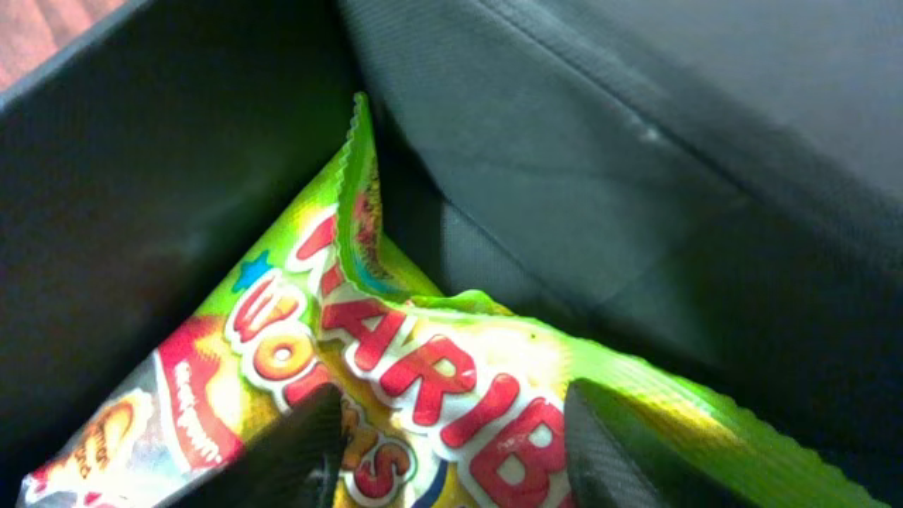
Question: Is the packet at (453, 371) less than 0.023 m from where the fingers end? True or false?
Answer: true

